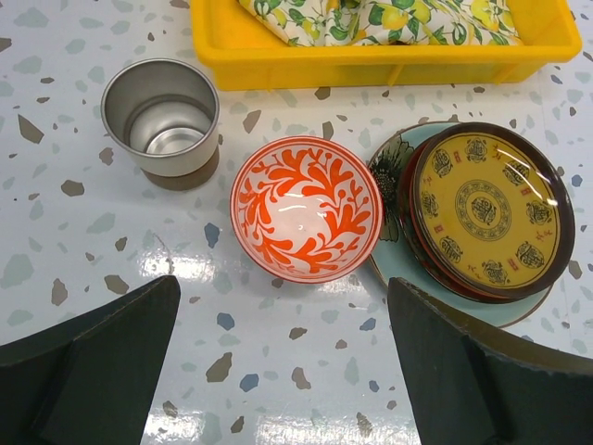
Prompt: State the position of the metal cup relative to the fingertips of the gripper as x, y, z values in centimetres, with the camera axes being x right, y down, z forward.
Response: -10.9, -12.4, 14.6

